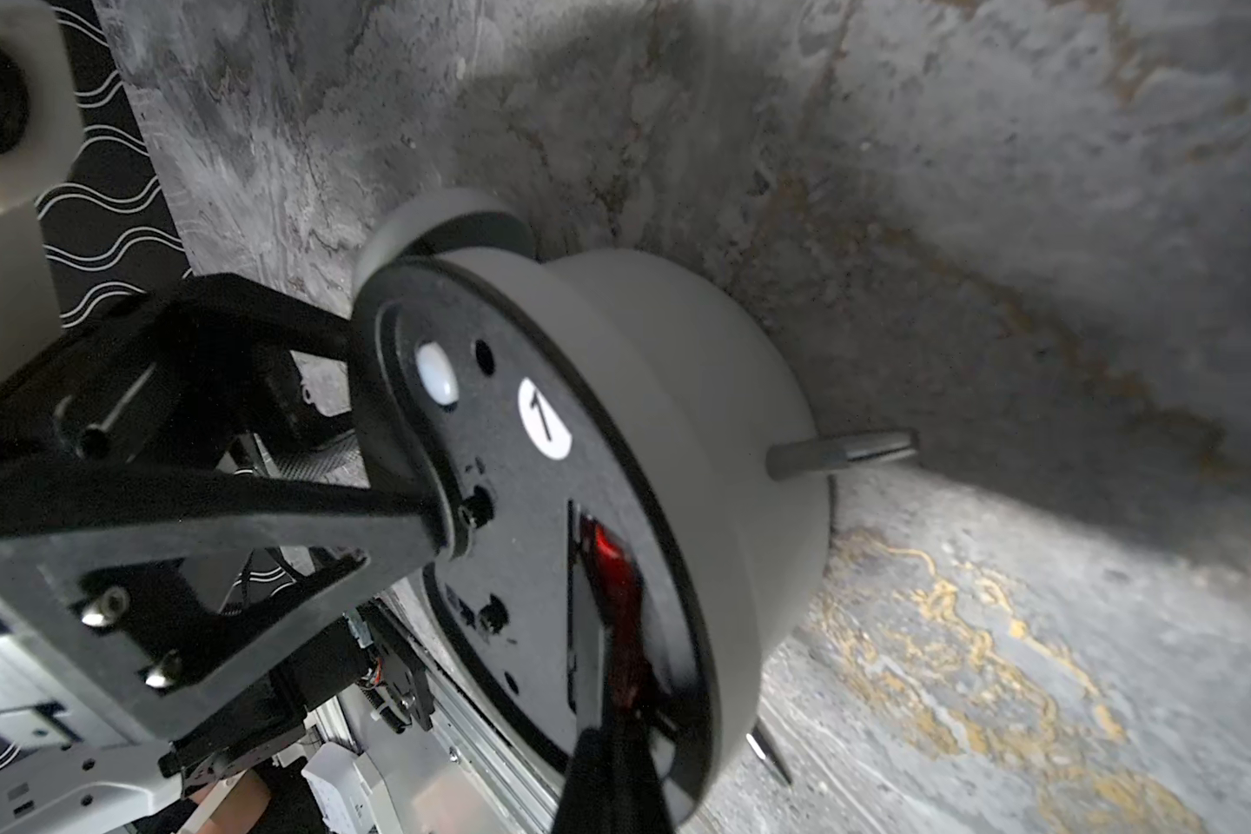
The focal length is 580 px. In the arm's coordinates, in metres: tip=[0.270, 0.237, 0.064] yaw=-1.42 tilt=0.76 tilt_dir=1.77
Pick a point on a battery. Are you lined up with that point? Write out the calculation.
Battery: at (612, 574)
Spot straight below the gripper: (803, 574)
Error right in the image ≈ -0.010 m
Error up in the image ≈ 0.026 m
Image right, in the arm's axes = (cos(yaw), sin(yaw)) = (cos(-1.42), sin(-1.42)) = (0.150, -0.989)
Image up, in the arm's axes = (-sin(yaw), cos(yaw)) = (0.989, 0.150)
Move = error right · image right + error up · image up = -0.010 · (0.150, -0.989) + 0.026 · (0.989, 0.150) = (0.024, 0.014) m
Target = tip + move = (0.270, 0.237) + (0.024, 0.014) = (0.294, 0.251) m
Distance to move = √(0.024² + 0.014²) = 0.028 m
Lined up (within 0.02 m)? 0.028 ≥ 0.02, so no
